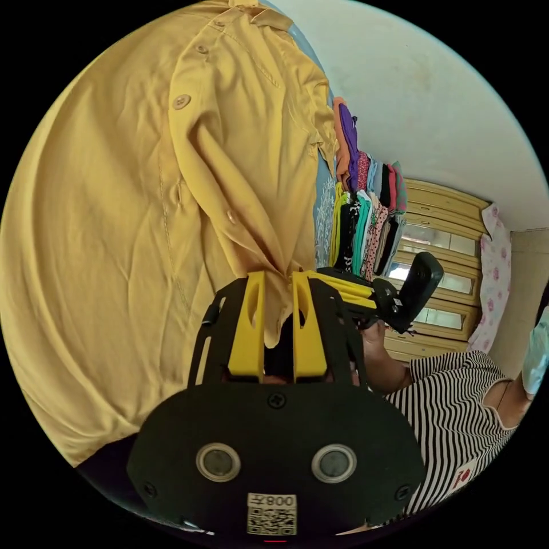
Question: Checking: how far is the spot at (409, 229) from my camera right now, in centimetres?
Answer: The distance from the camera to the spot at (409, 229) is 108.2 centimetres.

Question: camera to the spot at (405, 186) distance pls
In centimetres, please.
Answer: Looking through the camera, the spot at (405, 186) is about 76.6 centimetres away.

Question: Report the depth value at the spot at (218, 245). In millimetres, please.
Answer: The z-distance from the camera to the spot at (218, 245) is 139 millimetres.

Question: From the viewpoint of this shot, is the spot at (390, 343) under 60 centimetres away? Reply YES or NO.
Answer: NO

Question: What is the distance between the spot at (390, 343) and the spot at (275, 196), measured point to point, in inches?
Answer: Between the spot at (390, 343) and the spot at (275, 196), the distance is 68.1 inches.

